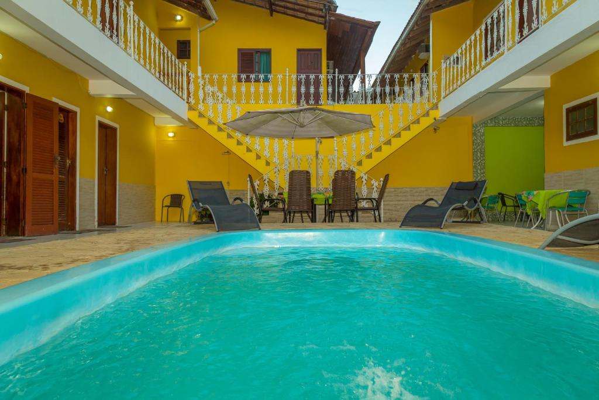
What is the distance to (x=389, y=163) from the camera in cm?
1070

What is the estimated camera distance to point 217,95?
387 inches

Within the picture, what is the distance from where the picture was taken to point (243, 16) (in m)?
11.0

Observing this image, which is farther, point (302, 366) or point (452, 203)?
point (452, 203)

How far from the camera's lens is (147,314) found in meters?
2.12

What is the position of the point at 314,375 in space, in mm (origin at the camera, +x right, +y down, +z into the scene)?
(57, 674, 1402)

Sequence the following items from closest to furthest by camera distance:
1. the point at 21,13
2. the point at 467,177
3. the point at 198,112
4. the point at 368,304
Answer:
the point at 368,304 → the point at 21,13 → the point at 198,112 → the point at 467,177

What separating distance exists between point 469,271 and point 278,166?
5428 mm

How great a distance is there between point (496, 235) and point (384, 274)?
2.14 m

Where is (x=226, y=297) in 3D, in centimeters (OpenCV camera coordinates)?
(-49, 65, 246)

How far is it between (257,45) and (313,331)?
10.7 meters

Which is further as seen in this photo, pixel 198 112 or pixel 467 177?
pixel 467 177

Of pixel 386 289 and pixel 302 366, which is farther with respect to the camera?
pixel 386 289

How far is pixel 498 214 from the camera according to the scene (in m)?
9.15

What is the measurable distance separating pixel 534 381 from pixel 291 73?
1067 centimetres

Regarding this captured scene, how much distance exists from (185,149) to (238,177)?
5.79 ft

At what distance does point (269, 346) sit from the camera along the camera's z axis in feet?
5.49

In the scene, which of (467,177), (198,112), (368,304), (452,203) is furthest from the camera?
(467,177)

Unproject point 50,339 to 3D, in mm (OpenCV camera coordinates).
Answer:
(-1184, 665, 1736)

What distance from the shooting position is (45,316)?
173 centimetres

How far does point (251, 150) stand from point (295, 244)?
4032 millimetres

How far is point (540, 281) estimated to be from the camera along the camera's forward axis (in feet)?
8.59

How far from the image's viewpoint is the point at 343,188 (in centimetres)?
642
